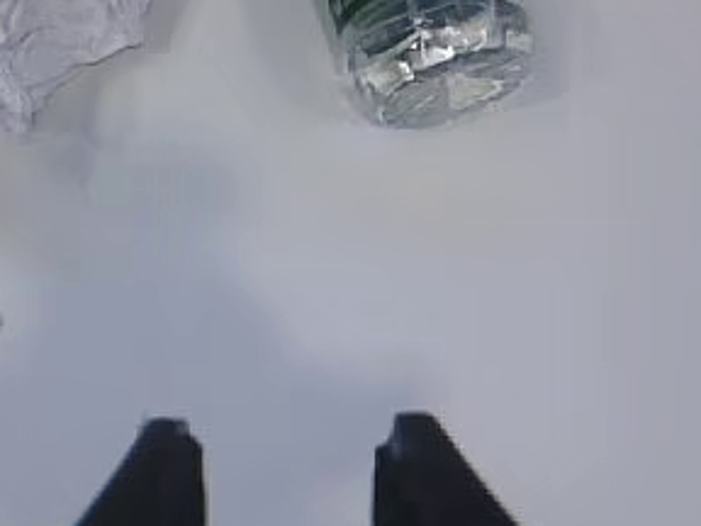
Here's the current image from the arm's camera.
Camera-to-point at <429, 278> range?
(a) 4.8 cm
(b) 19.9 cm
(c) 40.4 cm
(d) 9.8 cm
c

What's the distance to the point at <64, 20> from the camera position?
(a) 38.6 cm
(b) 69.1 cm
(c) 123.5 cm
a

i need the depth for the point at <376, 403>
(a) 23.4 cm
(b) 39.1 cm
b

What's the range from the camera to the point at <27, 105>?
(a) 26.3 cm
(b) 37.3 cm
b

